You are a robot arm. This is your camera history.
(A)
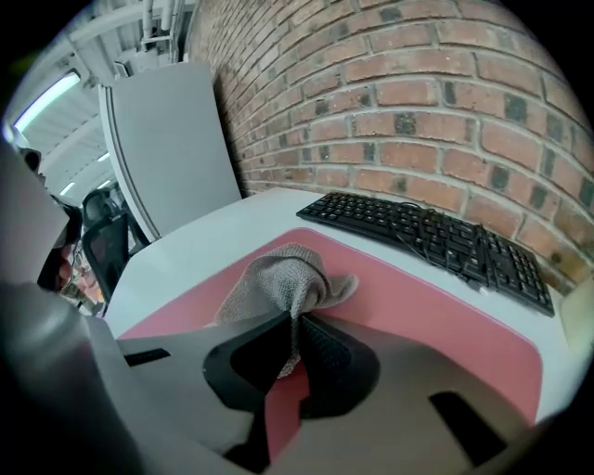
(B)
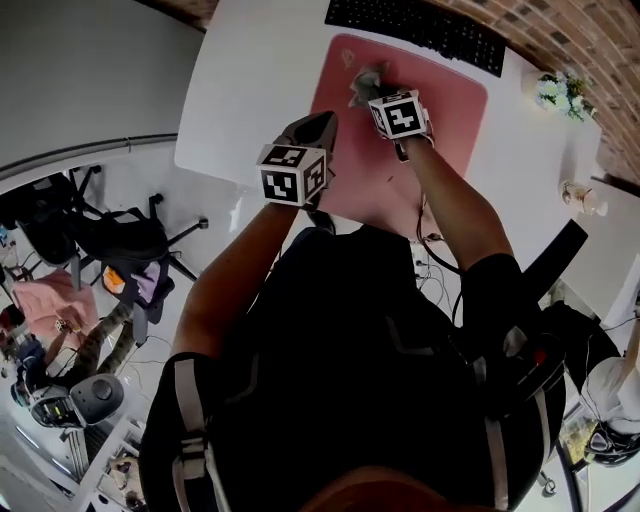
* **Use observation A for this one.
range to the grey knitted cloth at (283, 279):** 0.113 metres
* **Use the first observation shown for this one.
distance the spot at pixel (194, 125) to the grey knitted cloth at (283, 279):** 0.822 metres
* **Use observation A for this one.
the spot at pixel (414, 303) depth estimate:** 0.103 metres
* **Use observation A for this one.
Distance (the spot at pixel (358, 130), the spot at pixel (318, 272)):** 0.305 metres
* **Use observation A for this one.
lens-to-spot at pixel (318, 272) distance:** 0.116 metres
